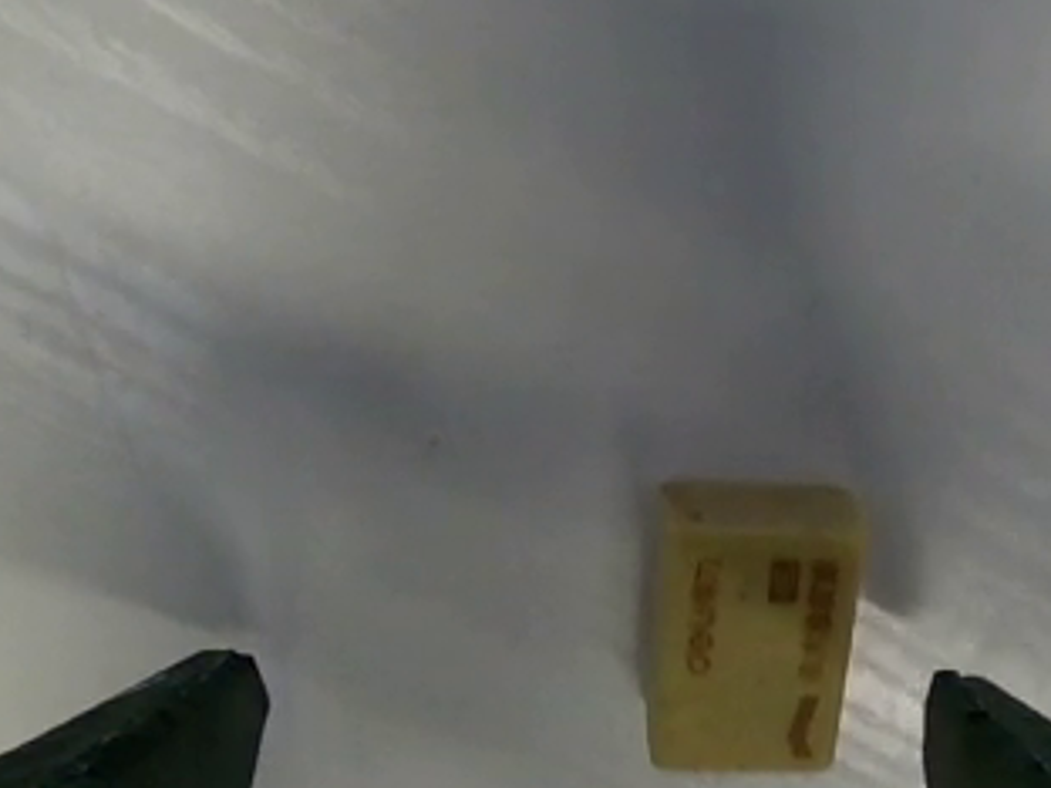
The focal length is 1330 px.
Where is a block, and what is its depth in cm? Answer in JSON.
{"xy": [759, 560], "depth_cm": 14.3}
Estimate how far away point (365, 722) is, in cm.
16.4
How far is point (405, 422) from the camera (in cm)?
14.6
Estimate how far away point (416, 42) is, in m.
0.128
